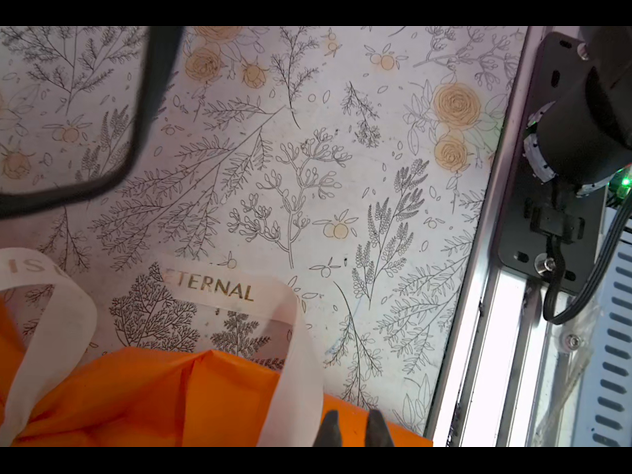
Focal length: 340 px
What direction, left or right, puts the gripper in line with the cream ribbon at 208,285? Left
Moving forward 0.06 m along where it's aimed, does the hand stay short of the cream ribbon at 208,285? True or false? True
